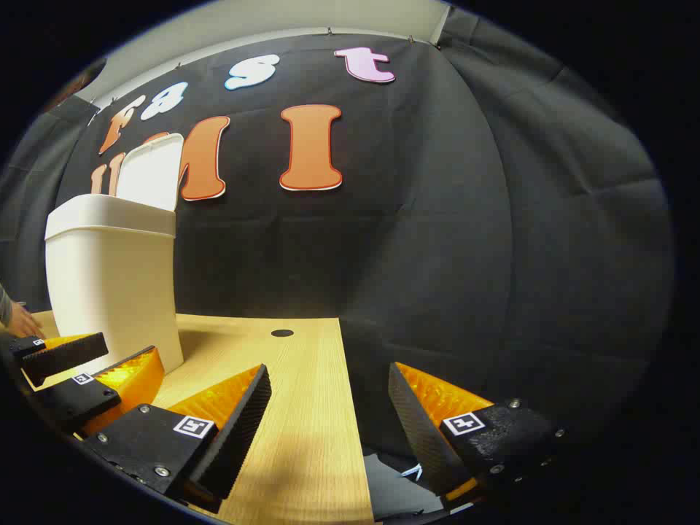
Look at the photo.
1. Quick one: depth of the surface at (333, 320)? Roughly is fine. Reply in plain English.
Relative to the camera, the surface at (333, 320) sits at a depth of 63 cm.
2. What depth would a depth sensor at the camera report for the surface at (408, 265)? Roughly is fine. Reply in plain English.
The surface at (408, 265) lies at roughly 58 cm from the camera.
3. Need depth of the surface at (224, 403) from the camera. Roughly is fine. Reply in plain English.
Seen from the camera, the surface at (224, 403) lies at a depth of 8 cm.
4. distance from camera to the surface at (509, 195)? Roughly is fine. Reply in plain English.
The estimated depth of the surface at (509, 195) from the camera is 45 cm.
5. Does the camera see the surface at (315, 218) at a greater distance than the surface at (176, 356)?
Yep.
6. Range to the surface at (376, 354)? Roughly is fine. Reply in plain English.
In camera coordinates, the surface at (376, 354) has a depth of 62 cm.
